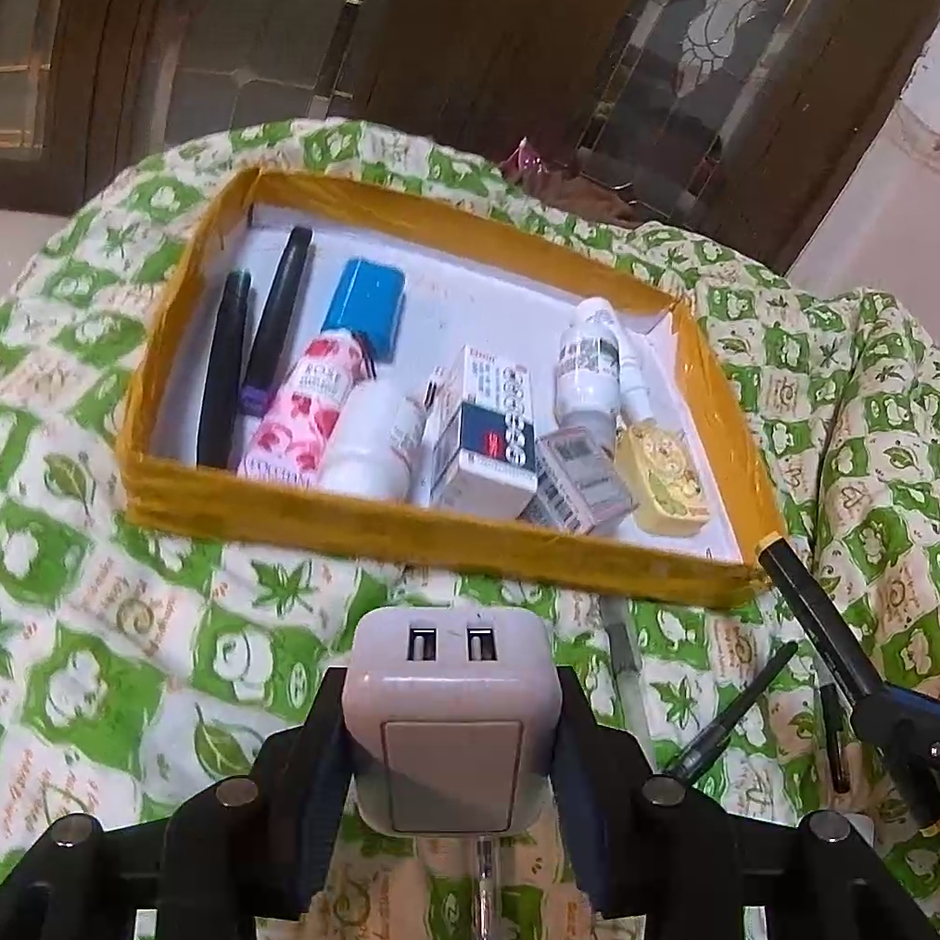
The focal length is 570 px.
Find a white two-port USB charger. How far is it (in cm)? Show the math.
Position in the image: (450, 670)
Edges: (344, 721), (557, 726)
Size in the image = √((557 - 344)² + (726 - 721)²) = 213 px
Actual size ≈ 3.7 cm
Distance = focal length × actual size / size in the image = 570 × 3.7 / 213 = 9.9 cm
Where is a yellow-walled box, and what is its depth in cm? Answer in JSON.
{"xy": [385, 531], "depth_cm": 20.1}
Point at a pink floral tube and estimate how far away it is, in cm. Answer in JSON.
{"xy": [301, 420], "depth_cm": 22.4}
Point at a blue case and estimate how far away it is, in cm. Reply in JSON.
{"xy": [366, 304], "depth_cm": 26.9}
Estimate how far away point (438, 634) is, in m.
0.105
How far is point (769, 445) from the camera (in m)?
0.381
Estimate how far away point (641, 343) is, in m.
0.385
